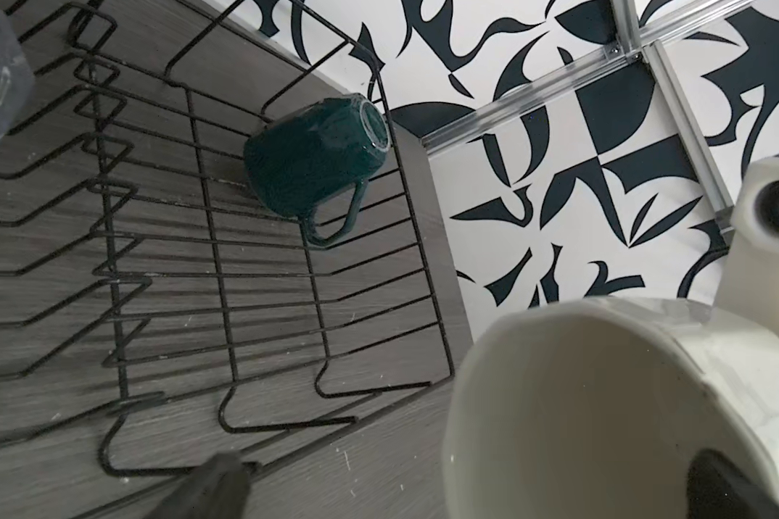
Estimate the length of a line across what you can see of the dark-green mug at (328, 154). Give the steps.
Actual size: about 12.6 cm
Edge pixels: (273, 210), (375, 108)
Apparent size = sqrt((375 - 273)^2 + (210 - 108)^2) = 144 px
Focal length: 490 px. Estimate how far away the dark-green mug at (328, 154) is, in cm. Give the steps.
Distance from the camera = focal length * actual size / apparent size = 490 * 12.6 / 144 = 42.9 cm
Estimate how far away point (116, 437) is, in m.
0.291
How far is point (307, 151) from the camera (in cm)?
41.5
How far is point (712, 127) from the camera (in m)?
0.810
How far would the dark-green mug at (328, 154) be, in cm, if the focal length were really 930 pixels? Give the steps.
Distance from the camera = focal length * actual size / apparent size = 930 * 12.6 / 144 = 81.4 cm
